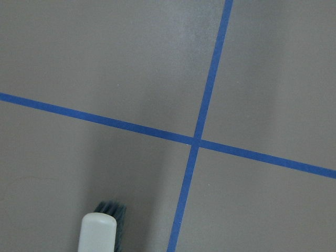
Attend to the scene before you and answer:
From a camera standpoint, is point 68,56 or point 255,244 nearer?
point 255,244

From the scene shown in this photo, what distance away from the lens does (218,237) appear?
0.30 meters

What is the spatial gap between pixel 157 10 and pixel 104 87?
12.4cm

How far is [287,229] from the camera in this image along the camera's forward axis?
298 mm

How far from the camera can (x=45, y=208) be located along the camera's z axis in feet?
1.03

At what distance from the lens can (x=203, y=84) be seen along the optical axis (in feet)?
1.02

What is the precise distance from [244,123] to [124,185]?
17.1 cm

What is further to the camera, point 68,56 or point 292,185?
point 68,56

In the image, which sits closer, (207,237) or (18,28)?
(207,237)

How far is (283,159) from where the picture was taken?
0.993 ft

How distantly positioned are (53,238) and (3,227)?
6.9 cm

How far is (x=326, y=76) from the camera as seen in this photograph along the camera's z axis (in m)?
0.31

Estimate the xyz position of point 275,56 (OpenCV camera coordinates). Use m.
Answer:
(0.136, -0.088, 0.310)

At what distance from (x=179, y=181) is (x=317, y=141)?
0.18m

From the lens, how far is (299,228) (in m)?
0.30

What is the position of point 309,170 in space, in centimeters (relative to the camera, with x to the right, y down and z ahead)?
(17.5, 5.6, 30.1)

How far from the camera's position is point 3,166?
0.32 metres

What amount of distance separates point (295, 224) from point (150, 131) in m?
0.21

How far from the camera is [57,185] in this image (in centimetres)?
31.4

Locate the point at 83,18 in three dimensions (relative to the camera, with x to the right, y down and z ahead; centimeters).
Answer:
(-11.4, -14.2, 32.4)

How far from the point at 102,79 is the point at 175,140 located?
124mm
